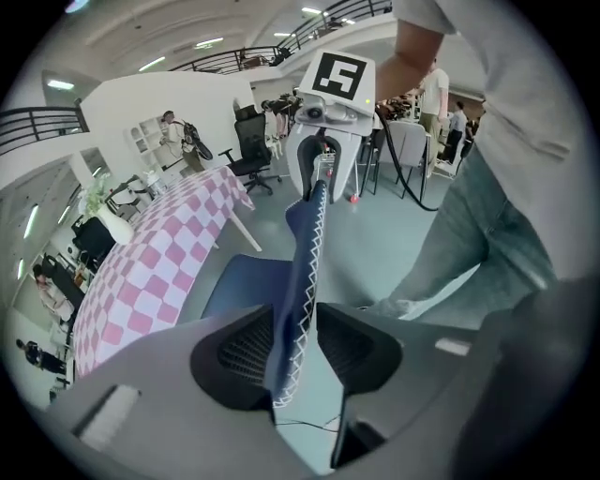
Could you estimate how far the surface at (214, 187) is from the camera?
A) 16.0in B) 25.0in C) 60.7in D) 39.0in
B)
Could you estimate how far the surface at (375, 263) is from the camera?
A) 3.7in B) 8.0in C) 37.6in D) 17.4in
C)
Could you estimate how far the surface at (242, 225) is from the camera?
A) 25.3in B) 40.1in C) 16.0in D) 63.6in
B)
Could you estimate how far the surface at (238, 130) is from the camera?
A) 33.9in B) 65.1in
B)
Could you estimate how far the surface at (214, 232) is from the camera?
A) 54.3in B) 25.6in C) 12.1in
B)
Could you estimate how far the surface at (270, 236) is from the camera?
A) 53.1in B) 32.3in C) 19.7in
A)
